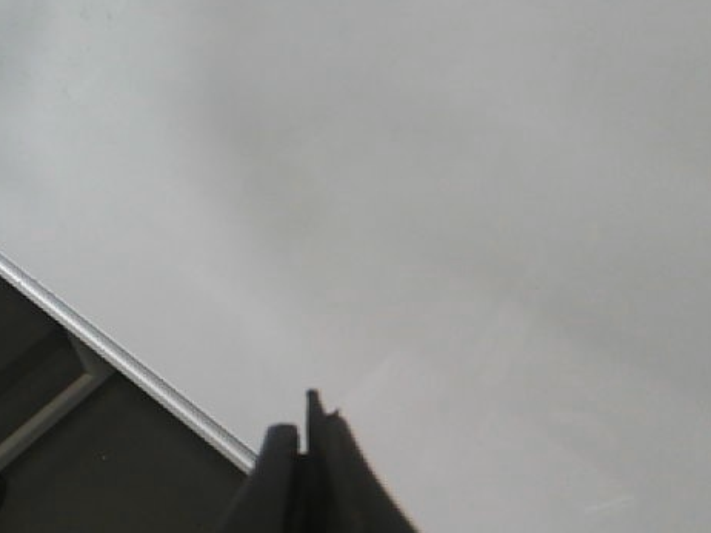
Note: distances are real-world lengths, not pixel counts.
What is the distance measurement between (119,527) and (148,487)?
0.252 feet

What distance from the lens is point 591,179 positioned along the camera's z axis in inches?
13.69

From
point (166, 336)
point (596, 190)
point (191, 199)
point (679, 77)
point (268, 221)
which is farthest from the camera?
point (166, 336)

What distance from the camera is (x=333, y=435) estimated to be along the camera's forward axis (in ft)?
0.35

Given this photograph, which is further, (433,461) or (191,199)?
(191,199)

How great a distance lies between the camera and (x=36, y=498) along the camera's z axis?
4.099 ft

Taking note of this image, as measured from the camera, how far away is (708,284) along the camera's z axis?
1.080ft

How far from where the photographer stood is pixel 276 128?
0.43 m

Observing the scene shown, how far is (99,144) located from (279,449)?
463 mm

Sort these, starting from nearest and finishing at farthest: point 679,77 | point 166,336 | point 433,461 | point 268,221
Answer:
point 679,77
point 433,461
point 268,221
point 166,336

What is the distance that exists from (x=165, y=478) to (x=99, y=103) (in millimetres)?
904

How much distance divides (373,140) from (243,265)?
0.12 metres

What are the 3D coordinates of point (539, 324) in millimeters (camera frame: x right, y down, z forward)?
(88, 28, 372)

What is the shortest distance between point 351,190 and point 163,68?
156 millimetres

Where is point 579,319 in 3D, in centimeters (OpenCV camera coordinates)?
(10.3, 2.5, 36.1)

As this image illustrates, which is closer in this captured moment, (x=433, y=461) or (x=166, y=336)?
(x=433, y=461)

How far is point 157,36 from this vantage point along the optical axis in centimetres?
47.0

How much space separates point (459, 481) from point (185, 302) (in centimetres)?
21.3

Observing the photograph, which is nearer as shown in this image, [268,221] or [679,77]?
[679,77]

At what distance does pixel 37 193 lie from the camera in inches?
22.34

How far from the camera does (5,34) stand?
0.55 m

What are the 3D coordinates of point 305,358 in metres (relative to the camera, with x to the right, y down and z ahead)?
(-0.030, 0.055, 0.455)

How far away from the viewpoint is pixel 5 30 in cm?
54.8
